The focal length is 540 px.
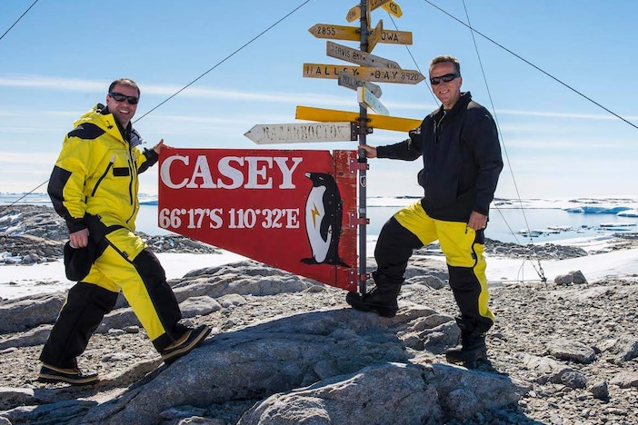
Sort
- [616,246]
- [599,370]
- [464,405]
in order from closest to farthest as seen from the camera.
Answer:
[464,405] < [599,370] < [616,246]

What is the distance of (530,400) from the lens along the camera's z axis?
375 cm

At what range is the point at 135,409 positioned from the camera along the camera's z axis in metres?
3.77

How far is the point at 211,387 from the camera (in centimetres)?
398

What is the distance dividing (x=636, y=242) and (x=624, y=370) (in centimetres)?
2959

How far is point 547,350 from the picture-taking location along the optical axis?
186 inches

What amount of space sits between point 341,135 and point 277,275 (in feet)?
13.1

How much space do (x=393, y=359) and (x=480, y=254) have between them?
1087mm

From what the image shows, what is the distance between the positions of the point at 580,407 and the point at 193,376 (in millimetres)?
2694

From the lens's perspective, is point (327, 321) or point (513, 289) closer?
point (327, 321)

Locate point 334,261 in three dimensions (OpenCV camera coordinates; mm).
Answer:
(170, 518, 5706)

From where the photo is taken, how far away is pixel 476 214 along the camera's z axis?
417 cm

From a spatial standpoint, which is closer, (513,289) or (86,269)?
(86,269)

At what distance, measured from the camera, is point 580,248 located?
2798 cm

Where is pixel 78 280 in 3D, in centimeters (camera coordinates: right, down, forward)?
(-189, 53, 440)

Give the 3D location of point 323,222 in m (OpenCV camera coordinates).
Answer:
(0.05, 0.10, 5.70)

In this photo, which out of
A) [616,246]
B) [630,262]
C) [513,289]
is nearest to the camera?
[513,289]

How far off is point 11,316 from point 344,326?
4479 mm

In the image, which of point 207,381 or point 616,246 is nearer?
point 207,381

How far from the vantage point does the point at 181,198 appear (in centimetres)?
548

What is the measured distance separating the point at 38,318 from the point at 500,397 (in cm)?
581

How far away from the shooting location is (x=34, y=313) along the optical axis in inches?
277

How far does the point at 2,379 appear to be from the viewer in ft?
16.6
